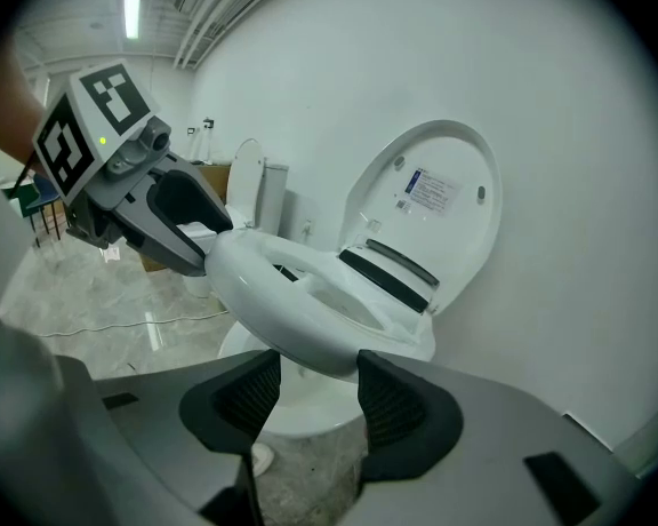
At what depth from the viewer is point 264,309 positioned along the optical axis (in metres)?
0.099

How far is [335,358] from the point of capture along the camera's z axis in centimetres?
9.9

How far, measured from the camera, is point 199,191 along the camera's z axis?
152mm

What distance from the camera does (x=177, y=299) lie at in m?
0.723

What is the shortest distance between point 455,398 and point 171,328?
0.986 meters

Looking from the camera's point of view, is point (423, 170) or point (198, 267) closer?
point (198, 267)

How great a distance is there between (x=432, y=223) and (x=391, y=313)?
28.7cm

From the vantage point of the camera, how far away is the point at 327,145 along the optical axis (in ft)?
2.386

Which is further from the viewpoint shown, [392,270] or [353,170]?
[353,170]

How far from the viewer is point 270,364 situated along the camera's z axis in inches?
2.89

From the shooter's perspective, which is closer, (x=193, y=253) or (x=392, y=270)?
(x=193, y=253)

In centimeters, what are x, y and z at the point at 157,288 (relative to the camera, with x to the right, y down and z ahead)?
(-98.2, 13.9, 71.9)

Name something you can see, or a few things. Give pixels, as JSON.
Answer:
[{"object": "seat", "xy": [282, 300]}]

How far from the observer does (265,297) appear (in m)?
0.102

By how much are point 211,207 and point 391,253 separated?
53.6 cm

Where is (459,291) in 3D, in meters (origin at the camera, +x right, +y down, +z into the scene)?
(0.334, 0.068, 0.383)

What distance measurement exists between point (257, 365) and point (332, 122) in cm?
93.1

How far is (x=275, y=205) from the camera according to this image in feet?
2.773
